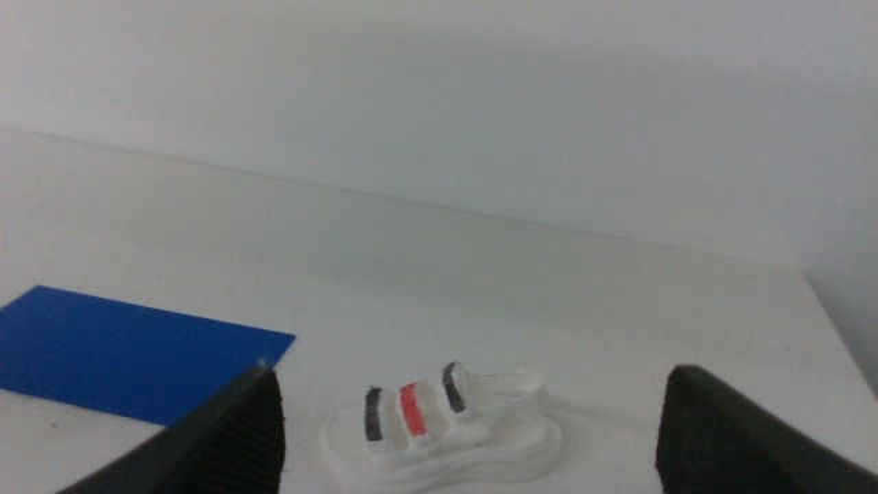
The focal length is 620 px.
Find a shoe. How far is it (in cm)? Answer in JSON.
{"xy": [439, 428], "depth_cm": 30.7}
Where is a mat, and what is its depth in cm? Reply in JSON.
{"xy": [131, 353], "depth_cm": 39.6}
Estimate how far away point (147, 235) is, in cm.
54.3
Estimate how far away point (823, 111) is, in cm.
54.3
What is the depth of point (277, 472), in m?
0.112
